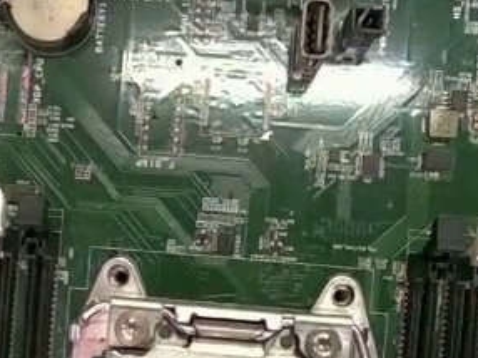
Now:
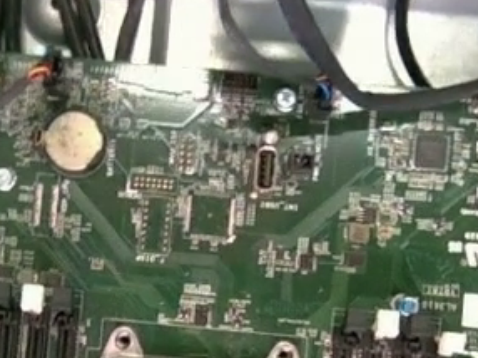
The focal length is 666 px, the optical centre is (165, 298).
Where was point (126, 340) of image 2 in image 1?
[123, 276]
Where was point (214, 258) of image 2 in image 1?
[243, 162]
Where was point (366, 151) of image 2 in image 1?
[452, 13]
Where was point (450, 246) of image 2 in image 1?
out of view
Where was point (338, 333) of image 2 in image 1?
[419, 261]
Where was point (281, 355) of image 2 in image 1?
[338, 294]
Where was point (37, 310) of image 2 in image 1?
out of view
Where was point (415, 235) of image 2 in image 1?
out of view
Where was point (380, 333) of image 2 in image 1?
out of view
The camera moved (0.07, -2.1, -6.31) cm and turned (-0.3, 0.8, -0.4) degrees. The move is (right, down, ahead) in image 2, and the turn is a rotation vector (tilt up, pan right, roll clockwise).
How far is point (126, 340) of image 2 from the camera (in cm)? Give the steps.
Match in image 1: (123, 276)
Lens distortion: small
Corrected for the turn = (123, 276) rotated by (0.3, -0.8, 0.4) degrees = (114, 272)
Shift in y = 272 − 340 = -68 px
Pixels from centre = 272 − 298 = -26 px
Depth = (focal length × move down − pixels from centre × move ahead) ÷ shift = (666 × (-2.1) − (-26) × (-6.31)) ÷ (-68) = (-1398.6 − 164.06) ÷ (-68) = -1562.66 ÷ (-68) = 23.0 cm
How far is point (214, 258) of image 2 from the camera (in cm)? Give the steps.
Match in image 1: (243, 162)
Lens distortion: small
Corrected for the turn = (243, 162) rotated by (0.3, -0.8, 0.4) degrees = (235, 159)
Shift in y = 159 − 258 = -99 px
Pixels from centre = 159 − 298 = -139 px
Depth = (focal length × move down − pixels from centre × move ahead) ÷ shift = (666 × (-2.1) − (-139) × (-6.31)) ÷ (-99) = (-1398.6 − 877.09) ÷ (-99) = -2275.69 ÷ (-99) = 23.0 cm
